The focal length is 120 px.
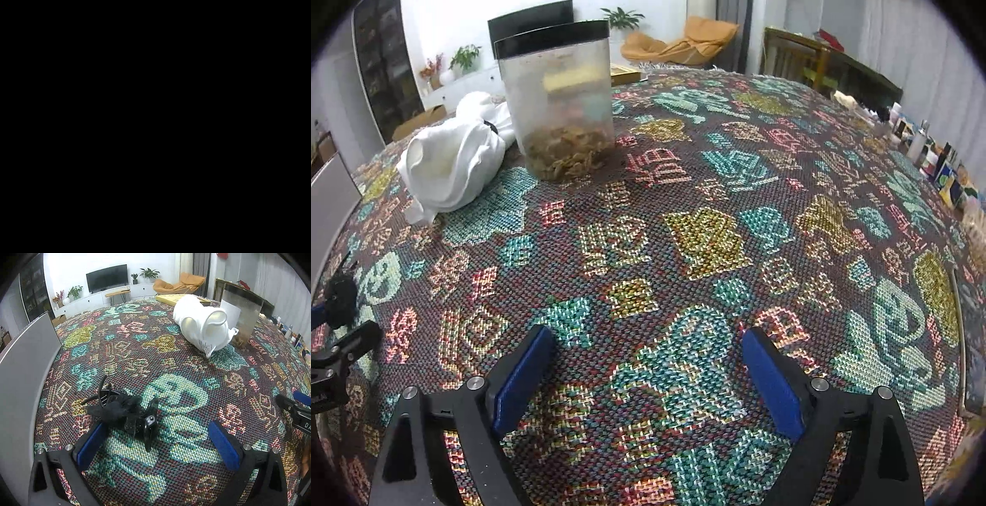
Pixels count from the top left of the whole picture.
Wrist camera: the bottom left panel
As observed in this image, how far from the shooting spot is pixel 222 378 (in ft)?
0.485

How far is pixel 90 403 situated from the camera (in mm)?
126

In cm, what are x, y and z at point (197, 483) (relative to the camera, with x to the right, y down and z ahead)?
(3.6, 8.6, 7.7)

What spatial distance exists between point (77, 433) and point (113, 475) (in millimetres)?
61

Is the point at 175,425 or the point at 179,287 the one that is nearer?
the point at 175,425

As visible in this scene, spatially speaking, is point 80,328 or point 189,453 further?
point 80,328

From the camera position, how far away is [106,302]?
1.907 m

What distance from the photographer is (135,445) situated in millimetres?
100

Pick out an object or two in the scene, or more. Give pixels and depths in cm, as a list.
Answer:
- black hair clip [124, 411]: 9.4 cm
- white cloth [204, 329]: 13.2 cm

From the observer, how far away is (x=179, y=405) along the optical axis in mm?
126

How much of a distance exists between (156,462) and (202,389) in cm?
9.6

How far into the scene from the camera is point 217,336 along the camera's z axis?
14.1 centimetres

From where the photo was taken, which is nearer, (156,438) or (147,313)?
(156,438)

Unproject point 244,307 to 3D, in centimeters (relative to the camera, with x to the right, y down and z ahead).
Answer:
(15.3, -13.9, 13.1)

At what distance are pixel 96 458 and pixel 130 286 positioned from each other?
9.197 ft

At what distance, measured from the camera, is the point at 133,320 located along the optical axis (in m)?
0.254

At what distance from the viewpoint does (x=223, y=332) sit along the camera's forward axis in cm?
14.3

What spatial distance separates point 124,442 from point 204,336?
15.4cm
